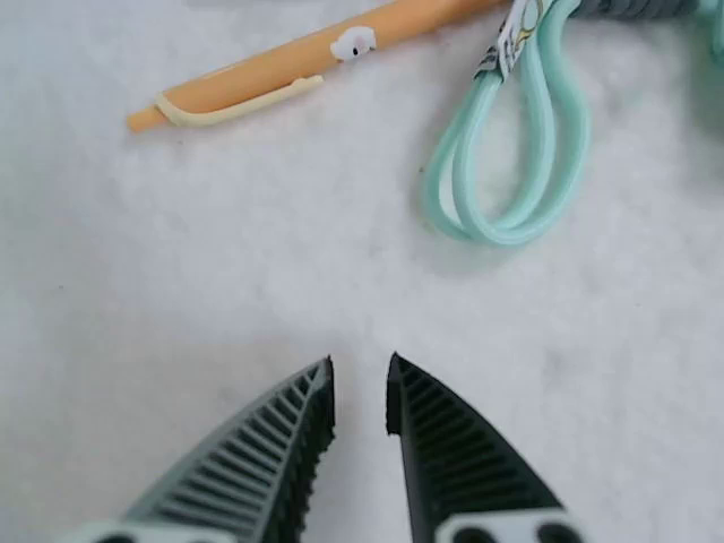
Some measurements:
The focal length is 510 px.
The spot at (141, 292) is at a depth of 6.5 in.
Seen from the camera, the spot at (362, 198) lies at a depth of 6.5 in.
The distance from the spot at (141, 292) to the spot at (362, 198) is 3.0 in.
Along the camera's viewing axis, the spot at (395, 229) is 6.4 in out.
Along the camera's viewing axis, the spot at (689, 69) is 6.5 in out.
